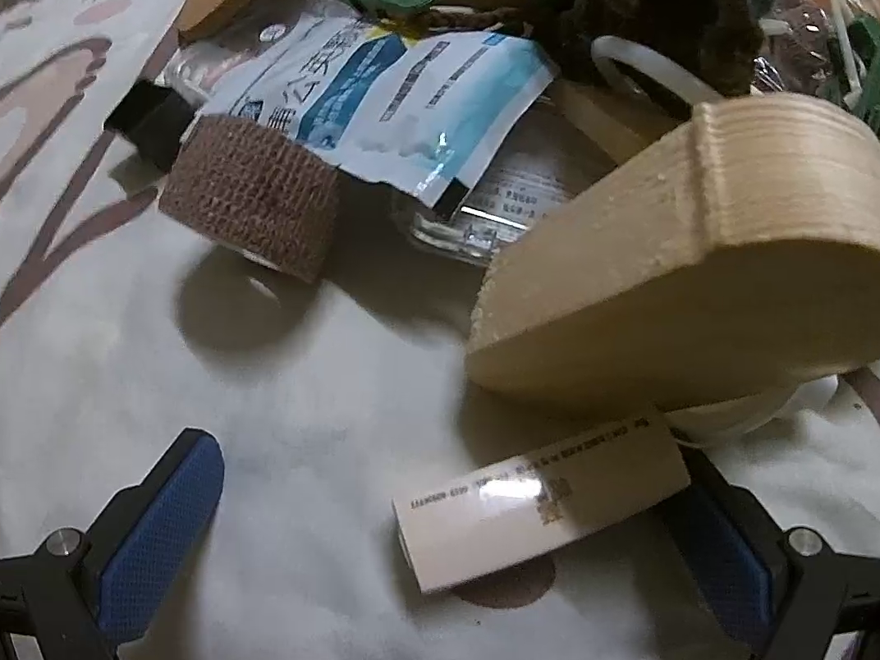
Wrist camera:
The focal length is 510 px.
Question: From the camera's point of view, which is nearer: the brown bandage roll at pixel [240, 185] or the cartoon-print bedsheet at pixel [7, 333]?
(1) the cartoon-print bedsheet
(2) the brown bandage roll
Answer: (2) the brown bandage roll

